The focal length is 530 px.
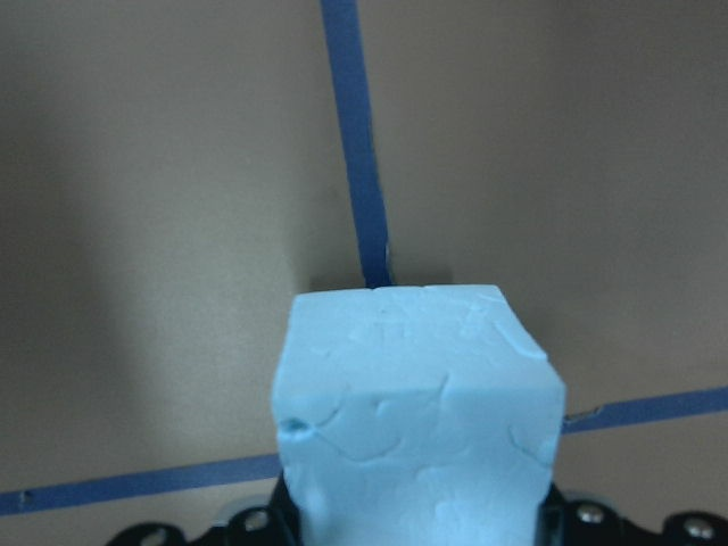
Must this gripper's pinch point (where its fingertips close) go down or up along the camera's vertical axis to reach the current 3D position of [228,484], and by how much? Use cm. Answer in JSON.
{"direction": "down", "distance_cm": 1.9}

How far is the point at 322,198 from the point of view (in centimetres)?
16.4

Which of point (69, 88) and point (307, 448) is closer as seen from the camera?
point (307, 448)

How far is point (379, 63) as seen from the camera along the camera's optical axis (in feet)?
0.502

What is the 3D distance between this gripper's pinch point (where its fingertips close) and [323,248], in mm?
71

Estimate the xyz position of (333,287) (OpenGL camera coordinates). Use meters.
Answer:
(-0.011, -0.005, -0.172)

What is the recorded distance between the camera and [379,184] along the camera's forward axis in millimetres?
163

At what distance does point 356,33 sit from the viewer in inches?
5.93

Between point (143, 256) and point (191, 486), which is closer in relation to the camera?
point (143, 256)

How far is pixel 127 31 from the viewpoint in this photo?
0.492ft

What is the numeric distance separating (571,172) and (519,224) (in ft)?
0.072

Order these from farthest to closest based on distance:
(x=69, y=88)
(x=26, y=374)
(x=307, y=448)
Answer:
(x=26, y=374) → (x=69, y=88) → (x=307, y=448)

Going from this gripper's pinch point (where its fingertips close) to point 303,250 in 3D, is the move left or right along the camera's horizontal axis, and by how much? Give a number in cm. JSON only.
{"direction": "left", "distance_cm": 3.2}

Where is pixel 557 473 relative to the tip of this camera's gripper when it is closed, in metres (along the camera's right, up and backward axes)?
(0.058, -0.016, -0.033)

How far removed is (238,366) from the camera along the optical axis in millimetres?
179

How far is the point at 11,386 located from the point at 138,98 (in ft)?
0.356

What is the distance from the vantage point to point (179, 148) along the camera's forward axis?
159mm

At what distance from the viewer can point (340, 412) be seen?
0.107 m

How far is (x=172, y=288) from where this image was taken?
171 millimetres

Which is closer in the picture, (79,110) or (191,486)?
(79,110)

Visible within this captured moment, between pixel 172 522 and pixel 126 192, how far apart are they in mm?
123

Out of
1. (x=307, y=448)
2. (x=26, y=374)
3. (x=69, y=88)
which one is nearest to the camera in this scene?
(x=307, y=448)

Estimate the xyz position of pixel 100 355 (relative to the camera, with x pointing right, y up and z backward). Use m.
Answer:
(-0.089, -0.028, -0.178)

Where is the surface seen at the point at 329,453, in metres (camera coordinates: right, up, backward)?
(-0.008, -0.038, -0.111)

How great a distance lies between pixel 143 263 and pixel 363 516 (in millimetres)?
105

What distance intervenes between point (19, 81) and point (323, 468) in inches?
5.52

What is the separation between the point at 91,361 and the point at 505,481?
13.9 centimetres
